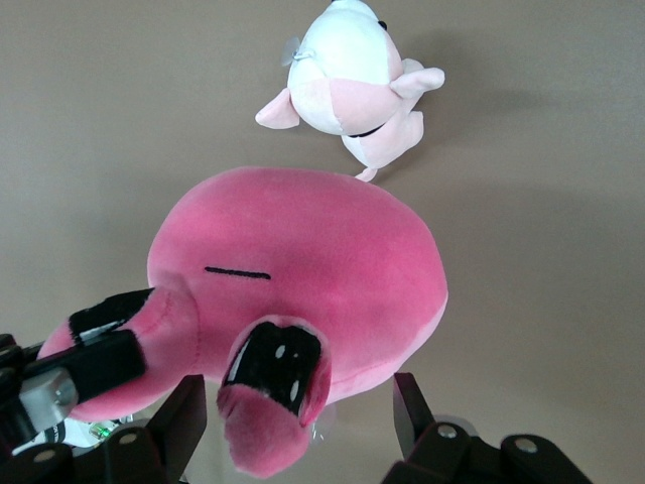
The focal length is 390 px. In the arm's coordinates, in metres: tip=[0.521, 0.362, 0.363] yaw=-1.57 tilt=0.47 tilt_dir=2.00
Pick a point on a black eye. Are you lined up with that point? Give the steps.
Black eye: at (299, 387)
Going straight down, the gripper lands at: (299, 385)
Offset right in the image ≈ 0.000 m
Offset up in the image ≈ -0.001 m
Image right, in the arm's axes = (cos(yaw), sin(yaw)) = (cos(-1.57), sin(-1.57)) = (0.001, -1.000)
Image up, in the arm's axes = (-sin(yaw), cos(yaw)) = (1.000, 0.001)
Move = offset right · image right + offset up · image up = 0.000 · (0.001, -1.000) + (-0.001) · (1.000, 0.001) = (-0.001, 0.000) m
Target = tip + move = (0.521, 0.362) + (-0.001, 0.000) = (0.520, 0.362) m
Distance to move = √((-0.001)² + 0.000²) = 0.001 m
Lined up (within 0.02 m)? 0.001 < 0.02, so yes
